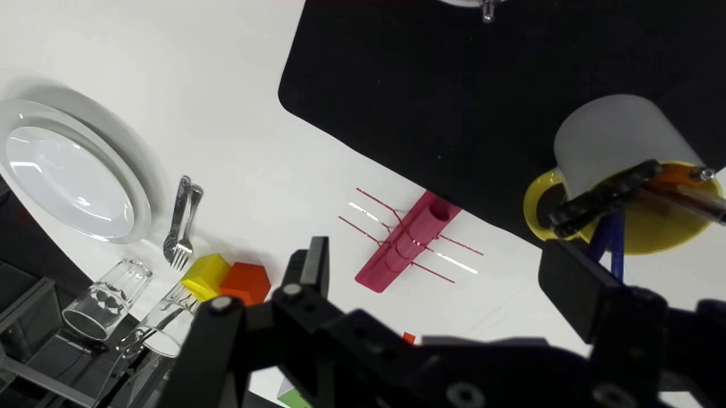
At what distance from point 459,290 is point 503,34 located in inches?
12.32

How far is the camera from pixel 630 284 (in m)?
0.42

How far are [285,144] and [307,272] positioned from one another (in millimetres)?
321

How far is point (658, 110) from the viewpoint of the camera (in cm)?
29.5

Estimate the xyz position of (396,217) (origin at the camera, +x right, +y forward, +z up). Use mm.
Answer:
(45, 444, -16)

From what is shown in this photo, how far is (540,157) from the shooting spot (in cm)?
35.6

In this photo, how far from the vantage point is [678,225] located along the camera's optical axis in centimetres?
27.1

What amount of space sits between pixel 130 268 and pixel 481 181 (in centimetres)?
59.5

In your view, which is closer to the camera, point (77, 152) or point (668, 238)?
point (668, 238)

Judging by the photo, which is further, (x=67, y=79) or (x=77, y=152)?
(x=77, y=152)

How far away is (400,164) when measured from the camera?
40.1cm

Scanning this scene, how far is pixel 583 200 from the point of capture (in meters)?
0.23

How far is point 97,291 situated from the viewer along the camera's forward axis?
620mm

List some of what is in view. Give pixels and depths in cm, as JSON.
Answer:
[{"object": "white mug", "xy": [615, 136], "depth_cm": 26.8}]

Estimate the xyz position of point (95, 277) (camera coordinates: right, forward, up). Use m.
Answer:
(-0.502, 0.744, -0.142)

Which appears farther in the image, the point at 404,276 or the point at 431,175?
the point at 404,276

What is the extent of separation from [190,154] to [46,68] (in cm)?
18.7

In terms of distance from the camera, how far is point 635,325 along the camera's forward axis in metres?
0.10
